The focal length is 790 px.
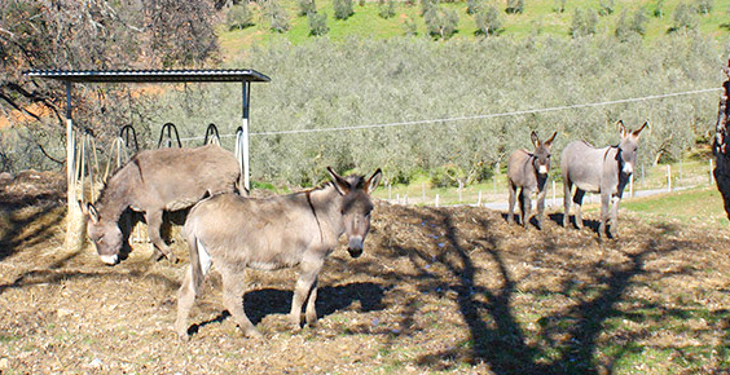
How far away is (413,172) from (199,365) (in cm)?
2714

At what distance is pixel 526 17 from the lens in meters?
58.8

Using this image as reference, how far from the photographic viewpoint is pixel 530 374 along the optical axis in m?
7.12

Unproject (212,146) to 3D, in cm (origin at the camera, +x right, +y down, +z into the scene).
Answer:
(-212, -57, 1106)

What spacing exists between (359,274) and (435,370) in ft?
12.5

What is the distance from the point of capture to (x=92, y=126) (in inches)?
704

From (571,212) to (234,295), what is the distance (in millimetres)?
12284

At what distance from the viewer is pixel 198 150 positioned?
10986 mm

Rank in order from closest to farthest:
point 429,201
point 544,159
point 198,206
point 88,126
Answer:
1. point 198,206
2. point 544,159
3. point 88,126
4. point 429,201

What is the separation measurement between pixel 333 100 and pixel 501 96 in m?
9.05

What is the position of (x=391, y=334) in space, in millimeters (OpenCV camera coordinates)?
(280, 1534, 8226)

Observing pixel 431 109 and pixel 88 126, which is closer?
pixel 88 126

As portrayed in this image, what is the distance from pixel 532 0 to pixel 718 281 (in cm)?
5661

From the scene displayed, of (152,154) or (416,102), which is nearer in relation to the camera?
(152,154)

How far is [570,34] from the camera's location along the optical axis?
52977mm

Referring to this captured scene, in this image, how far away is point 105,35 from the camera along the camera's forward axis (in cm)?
1601

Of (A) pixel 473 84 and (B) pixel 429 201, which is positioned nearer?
(B) pixel 429 201

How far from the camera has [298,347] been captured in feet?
25.2

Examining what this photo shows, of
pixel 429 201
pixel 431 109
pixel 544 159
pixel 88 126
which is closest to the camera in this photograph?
pixel 544 159

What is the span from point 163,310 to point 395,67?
127ft

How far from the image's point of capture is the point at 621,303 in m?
9.56

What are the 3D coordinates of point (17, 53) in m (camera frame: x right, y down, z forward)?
(-7.75, -2.99, 17.86)

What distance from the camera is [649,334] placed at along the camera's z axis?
26.8 feet
